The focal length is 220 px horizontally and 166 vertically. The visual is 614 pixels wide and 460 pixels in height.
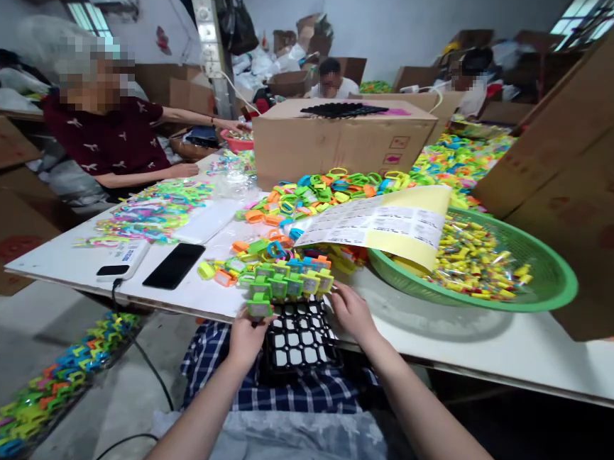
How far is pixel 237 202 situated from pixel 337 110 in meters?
0.479

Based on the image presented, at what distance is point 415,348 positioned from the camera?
41.1 centimetres

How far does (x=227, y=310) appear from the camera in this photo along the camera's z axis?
0.426 m

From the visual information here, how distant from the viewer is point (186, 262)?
0.510 metres

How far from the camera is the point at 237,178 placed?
2.479 feet

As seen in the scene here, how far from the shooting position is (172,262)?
0.507 m

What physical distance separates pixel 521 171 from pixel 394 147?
361 millimetres

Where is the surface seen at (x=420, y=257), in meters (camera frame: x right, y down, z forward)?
(0.217, 0.071, 0.464)

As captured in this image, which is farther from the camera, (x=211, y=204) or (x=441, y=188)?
(x=211, y=204)

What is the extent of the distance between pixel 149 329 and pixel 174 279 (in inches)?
27.00

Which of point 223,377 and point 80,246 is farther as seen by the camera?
point 80,246

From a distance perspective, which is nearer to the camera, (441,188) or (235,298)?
(235,298)

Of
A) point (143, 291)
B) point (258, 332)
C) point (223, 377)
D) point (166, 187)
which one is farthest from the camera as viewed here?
point (166, 187)

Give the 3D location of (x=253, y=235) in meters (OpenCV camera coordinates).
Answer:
(-0.154, 0.020, 0.614)

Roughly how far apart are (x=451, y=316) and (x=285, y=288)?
0.366 m

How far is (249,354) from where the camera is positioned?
337mm

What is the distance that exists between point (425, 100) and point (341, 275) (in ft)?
4.313

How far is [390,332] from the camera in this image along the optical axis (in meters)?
0.431

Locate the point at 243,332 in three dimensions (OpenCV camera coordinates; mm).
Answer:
(-105, 223, 349)

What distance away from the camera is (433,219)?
0.523m

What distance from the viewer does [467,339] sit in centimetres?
44.6

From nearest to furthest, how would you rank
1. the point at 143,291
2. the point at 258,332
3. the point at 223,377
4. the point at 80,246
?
1. the point at 223,377
2. the point at 258,332
3. the point at 143,291
4. the point at 80,246

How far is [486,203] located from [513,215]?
0.138m
